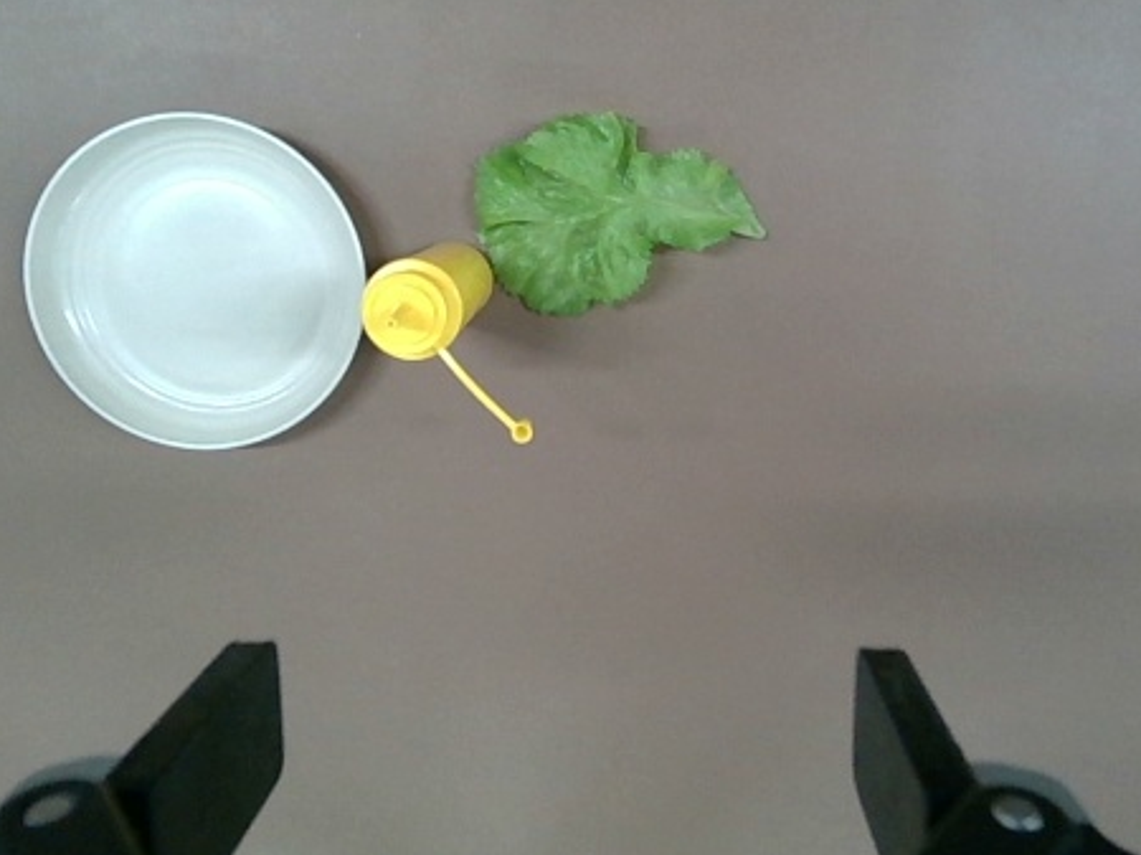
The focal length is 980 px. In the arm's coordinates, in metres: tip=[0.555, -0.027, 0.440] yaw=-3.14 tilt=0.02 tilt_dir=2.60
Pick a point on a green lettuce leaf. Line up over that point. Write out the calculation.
Green lettuce leaf: at (592, 209)
Where the gripper would land: (607, 320)
Gap right in the image ≈ -0.009 m
Gap up in the image ≈ 0.069 m
Image right, in the arm's axes = (cos(yaw), sin(yaw)) = (cos(-3.14), sin(-3.14)) = (-1.000, -0.002)
Image up, in the arm's axes = (-sin(yaw), cos(yaw)) = (0.002, -1.000)
Move = gap right × image right + gap up × image up = -0.009 × (-1.000, -0.002) + 0.069 × (0.002, -1.000) = (0.009, -0.069) m
New position = tip + move = (0.555, -0.027) + (0.009, -0.069) = (0.564, -0.096) m
Length of the move = √(0.009² + (-0.069)²) = 0.070 m
Lined up to begin with (within 0.02 m)? 0.070 ≥ 0.02, so no
